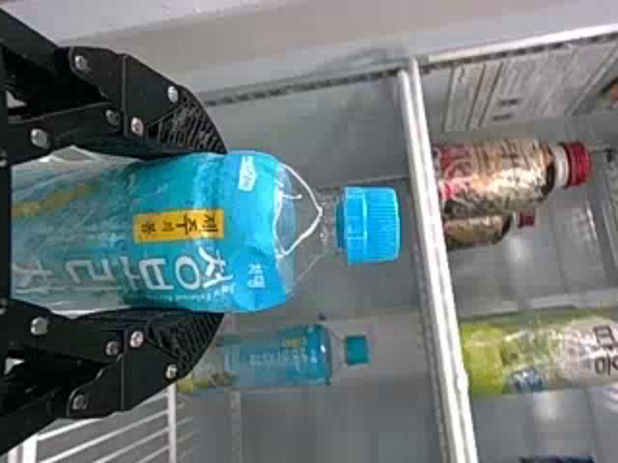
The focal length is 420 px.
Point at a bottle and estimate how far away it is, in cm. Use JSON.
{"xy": [197, 232], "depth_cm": 14.7}
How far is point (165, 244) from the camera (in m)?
0.15
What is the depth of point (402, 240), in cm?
61.6
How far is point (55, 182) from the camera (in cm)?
15.9
